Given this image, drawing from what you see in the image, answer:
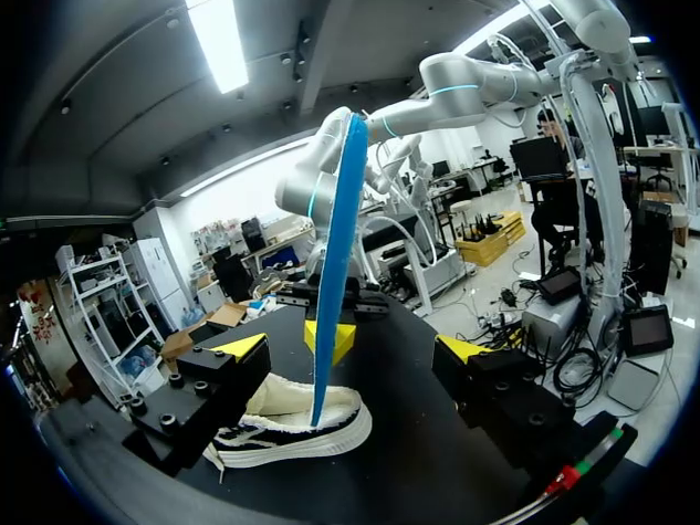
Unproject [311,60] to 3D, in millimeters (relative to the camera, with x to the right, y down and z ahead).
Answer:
(-522, -2654, 2179)

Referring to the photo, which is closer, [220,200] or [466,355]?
[466,355]

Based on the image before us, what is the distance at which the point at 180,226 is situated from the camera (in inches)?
159.78

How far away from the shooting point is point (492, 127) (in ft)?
16.10

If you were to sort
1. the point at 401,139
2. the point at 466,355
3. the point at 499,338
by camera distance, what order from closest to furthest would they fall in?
1. the point at 466,355
2. the point at 499,338
3. the point at 401,139

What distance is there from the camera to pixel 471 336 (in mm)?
1252

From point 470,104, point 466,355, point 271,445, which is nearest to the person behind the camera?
point 466,355

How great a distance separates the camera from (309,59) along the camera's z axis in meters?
2.19

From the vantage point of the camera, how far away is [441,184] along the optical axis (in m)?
2.34

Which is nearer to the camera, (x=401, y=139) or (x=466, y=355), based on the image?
(x=466, y=355)

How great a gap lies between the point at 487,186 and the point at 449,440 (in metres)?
6.34

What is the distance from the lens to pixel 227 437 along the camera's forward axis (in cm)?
18.4

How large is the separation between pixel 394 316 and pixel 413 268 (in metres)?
1.25

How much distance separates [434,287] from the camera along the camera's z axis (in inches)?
70.04

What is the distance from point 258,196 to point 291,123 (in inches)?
64.52

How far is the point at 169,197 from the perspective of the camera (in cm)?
362.5

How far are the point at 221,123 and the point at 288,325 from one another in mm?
4343

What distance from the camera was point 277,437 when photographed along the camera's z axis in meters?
0.19

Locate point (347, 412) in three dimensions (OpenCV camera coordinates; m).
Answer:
(-0.003, 0.155, 0.205)

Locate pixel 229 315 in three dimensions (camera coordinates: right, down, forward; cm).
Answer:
(-82.4, 36.8, 142.1)

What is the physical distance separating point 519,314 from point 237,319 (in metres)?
1.84

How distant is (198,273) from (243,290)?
1.39 metres
